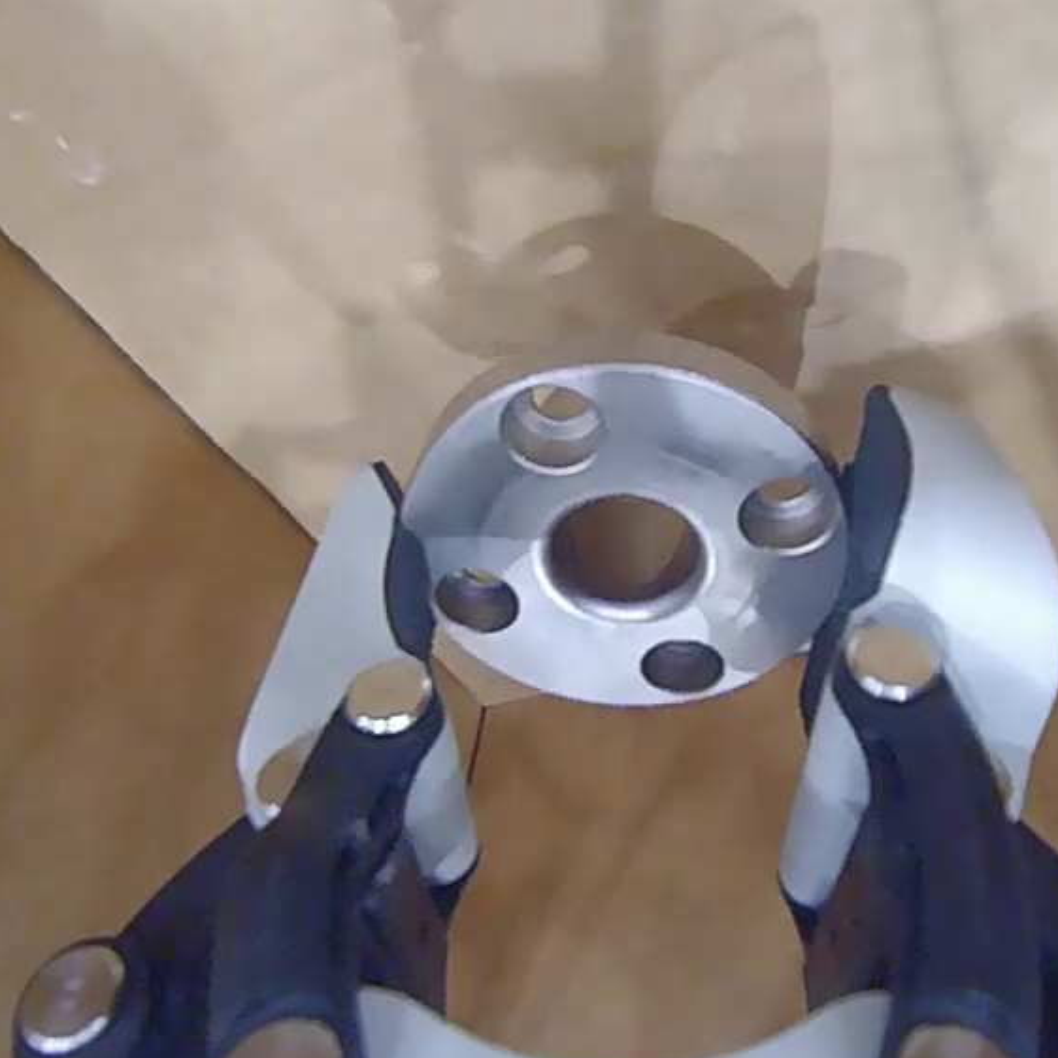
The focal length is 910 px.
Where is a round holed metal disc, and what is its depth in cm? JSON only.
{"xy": [634, 530], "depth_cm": 12.0}
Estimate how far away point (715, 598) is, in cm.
11.5
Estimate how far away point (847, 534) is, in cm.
10.7
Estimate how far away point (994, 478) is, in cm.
10.1
